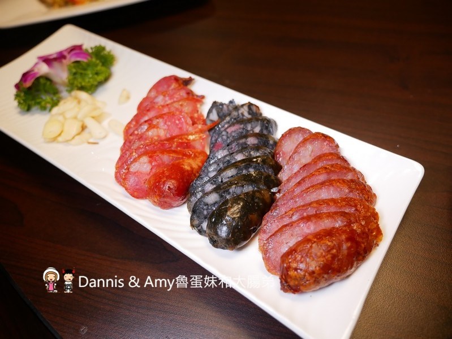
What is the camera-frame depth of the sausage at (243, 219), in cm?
19.3
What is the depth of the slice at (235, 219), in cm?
19.3
